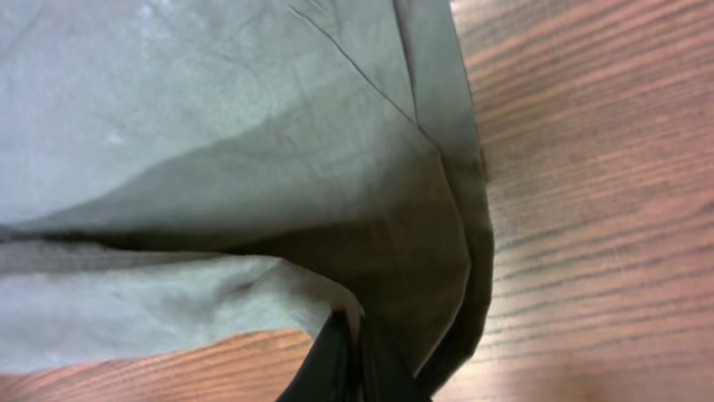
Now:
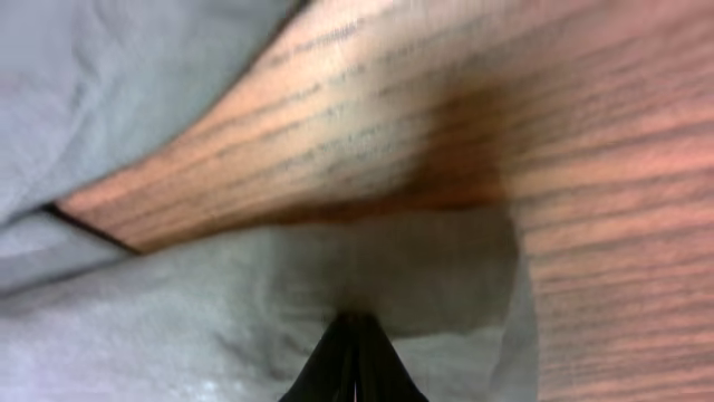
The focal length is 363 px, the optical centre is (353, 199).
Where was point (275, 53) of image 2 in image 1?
out of view
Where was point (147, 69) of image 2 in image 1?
out of view
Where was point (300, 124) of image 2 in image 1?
out of view
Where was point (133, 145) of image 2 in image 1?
out of view
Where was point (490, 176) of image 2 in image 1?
moved
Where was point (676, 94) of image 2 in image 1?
out of view
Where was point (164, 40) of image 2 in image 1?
out of view
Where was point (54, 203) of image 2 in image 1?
out of view
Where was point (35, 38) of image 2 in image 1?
out of view
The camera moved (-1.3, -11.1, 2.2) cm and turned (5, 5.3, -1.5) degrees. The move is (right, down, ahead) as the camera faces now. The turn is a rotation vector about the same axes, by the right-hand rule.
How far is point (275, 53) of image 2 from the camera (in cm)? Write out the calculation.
Same point in image 1: out of view, so can't triangulate
Estimated depth ≈ 10.0 cm
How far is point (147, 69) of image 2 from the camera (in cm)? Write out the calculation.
Same point in image 1: out of view, so can't triangulate
Estimated depth ≈ 10.4 cm
